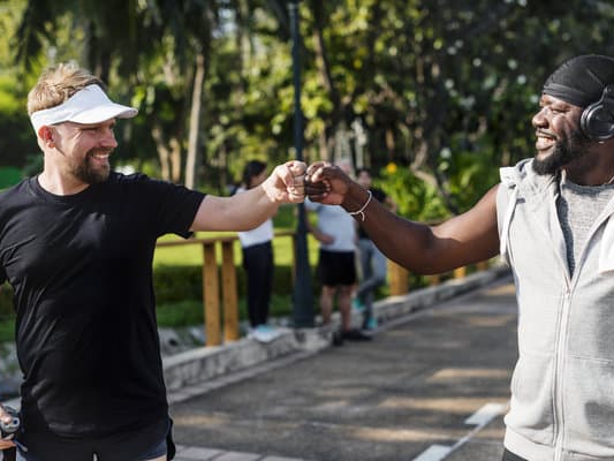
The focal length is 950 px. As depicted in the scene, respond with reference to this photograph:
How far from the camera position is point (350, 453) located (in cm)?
591

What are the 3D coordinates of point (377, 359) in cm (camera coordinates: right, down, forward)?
(68, 125, 918)

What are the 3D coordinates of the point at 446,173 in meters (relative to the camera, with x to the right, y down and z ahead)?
(3.03, -1.24, 20.53)

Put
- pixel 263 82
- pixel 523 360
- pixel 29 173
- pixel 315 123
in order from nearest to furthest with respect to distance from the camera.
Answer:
pixel 523 360 < pixel 29 173 < pixel 315 123 < pixel 263 82

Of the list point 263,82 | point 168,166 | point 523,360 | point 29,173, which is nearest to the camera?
point 523,360

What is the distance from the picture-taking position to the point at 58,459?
281 centimetres

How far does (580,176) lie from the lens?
258 centimetres

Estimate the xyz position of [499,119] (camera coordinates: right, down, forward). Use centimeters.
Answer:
(432, -250, 2117)

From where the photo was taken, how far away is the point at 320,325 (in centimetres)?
1012

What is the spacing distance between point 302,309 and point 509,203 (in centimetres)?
734

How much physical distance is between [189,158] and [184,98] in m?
6.07

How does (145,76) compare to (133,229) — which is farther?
(145,76)

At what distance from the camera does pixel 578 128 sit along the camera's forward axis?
8.30 feet

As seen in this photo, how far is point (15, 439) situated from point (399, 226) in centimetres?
134

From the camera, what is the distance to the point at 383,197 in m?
10.1

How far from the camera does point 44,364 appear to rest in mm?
2839

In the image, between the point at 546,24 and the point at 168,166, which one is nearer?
the point at 546,24

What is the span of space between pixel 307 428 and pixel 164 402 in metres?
3.70

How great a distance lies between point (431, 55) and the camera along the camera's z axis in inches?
805

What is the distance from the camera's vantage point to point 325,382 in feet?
26.6

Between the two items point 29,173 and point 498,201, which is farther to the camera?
point 29,173

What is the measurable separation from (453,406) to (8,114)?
68605mm

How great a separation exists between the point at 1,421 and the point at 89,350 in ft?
1.07
